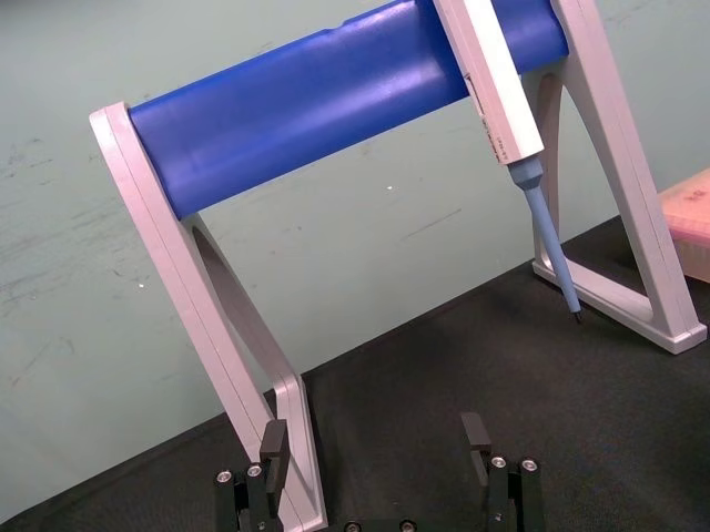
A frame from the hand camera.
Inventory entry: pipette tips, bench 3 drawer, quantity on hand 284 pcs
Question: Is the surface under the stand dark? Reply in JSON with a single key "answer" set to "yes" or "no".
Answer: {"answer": "yes"}

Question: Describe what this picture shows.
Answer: A pipette hangs from a stand with a blue crossbar and pale pinkish-white legs on a black surface, with a scuffed pale green wall behind it and black gripper fingers at the bottom edge.

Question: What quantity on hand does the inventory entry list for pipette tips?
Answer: 284 pcs

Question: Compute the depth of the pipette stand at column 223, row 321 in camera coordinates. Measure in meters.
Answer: 0.264 metres or so.

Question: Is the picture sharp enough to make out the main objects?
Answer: Yes, the main objects are reasonably clear, though the image is a little soft and grainy.

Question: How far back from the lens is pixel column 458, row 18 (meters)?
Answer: It's about 0.235 metres away.

